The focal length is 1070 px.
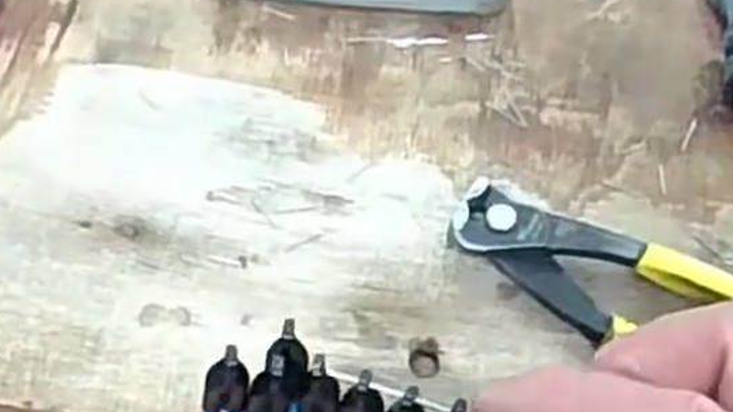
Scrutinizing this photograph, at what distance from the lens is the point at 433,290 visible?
36.1 cm

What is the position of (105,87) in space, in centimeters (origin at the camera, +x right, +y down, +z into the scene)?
(-9.7, -4.4, 39.3)

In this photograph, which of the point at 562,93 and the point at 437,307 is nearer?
the point at 437,307

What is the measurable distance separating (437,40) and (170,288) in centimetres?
15.0

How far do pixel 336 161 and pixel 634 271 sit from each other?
11.0cm

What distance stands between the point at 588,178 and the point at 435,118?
0.060 metres

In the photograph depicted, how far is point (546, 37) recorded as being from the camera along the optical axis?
1.412 feet

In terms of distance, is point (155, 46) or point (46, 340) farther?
point (155, 46)

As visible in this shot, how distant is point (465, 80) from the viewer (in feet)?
1.357

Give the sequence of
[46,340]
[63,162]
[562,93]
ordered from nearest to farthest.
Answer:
1. [46,340]
2. [63,162]
3. [562,93]

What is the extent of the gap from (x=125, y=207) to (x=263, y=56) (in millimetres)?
84

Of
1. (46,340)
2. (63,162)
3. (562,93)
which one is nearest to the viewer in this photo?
(46,340)

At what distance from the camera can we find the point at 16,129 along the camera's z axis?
0.377 meters

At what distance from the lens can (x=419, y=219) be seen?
14.79 inches

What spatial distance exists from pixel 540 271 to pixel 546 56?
0.101 metres

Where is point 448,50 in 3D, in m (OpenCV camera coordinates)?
(0.032, -0.061, 0.421)

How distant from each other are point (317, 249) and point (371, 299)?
0.026 meters

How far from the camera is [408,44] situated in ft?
1.381

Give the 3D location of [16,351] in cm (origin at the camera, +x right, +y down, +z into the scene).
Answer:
(-10.9, 4.5, 33.2)

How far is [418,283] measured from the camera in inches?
14.23

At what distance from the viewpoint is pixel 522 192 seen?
38.7 centimetres

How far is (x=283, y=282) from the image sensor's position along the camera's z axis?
14.05 inches
